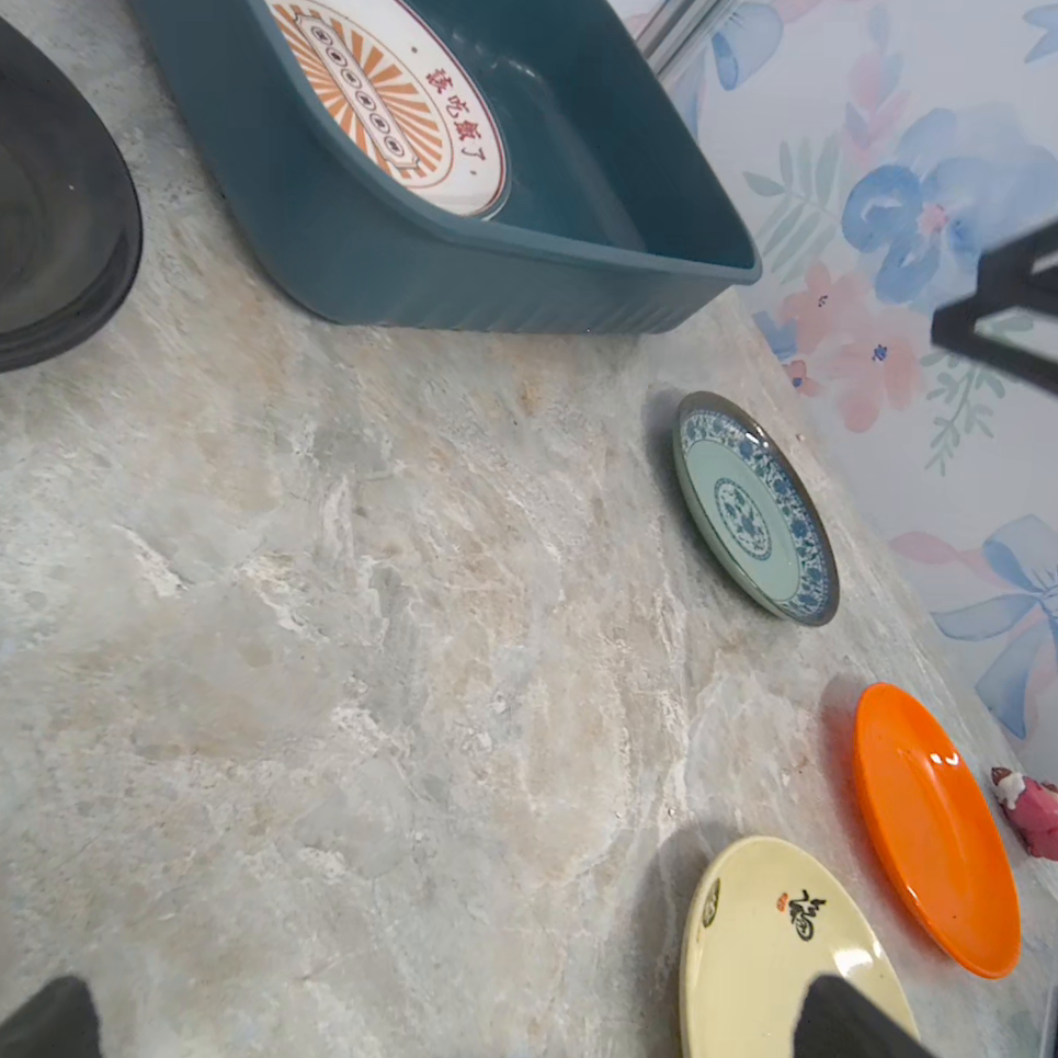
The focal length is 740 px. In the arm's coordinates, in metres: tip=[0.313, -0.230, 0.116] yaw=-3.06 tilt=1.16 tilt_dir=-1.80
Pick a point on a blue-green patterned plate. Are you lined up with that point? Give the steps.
Blue-green patterned plate: at (747, 499)
Spot straight below the gripper: (195, 1053)
Offset right in the image ≈ 0.291 m
Offset up in the image ≈ 0.288 m
Image right, in the arm's axes = (cos(yaw), sin(yaw)) = (cos(-3.06), sin(-3.06)) = (-0.997, -0.082)
Image up, in the arm's axes = (-sin(yaw), cos(yaw)) = (0.082, -0.997)
Move = offset right * image right + offset up * image up = 0.291 * (-0.997, -0.082) + 0.288 * (0.082, -0.997) = (-0.267, -0.311) m
Target = tip + move = (0.313, -0.230) + (-0.267, -0.311) = (0.046, -0.541) m
Length of the move = sqrt((-0.267)^2 + (-0.311)^2) = 0.410 m
Lined up (within 0.02 m)? 0.410 >= 0.02, so no
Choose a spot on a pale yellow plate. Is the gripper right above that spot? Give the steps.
Pale yellow plate: at (775, 928)
Spot straight below the gripper: (195, 1053)
Offset right in the image ≈ 0.234 m
Offset up in the image ≈ 0.048 m
Image right, in the arm's axes = (cos(yaw), sin(yaw)) = (cos(-3.06), sin(-3.06)) = (-0.997, -0.082)
Image up, in the arm's axes = (-sin(yaw), cos(yaw)) = (0.082, -0.997)
Move = offset right * image right + offset up * image up = 0.234 * (-0.997, -0.082) + 0.048 * (0.082, -0.997) = (-0.229, -0.067) m
Target = tip + move = (0.313, -0.230) + (-0.229, -0.067) = (0.084, -0.297) m
Length of the move = sqrt((-0.229)^2 + (-0.067)^2) = 0.239 m
Lined up (within 0.02 m)? 0.239 >= 0.02, so no
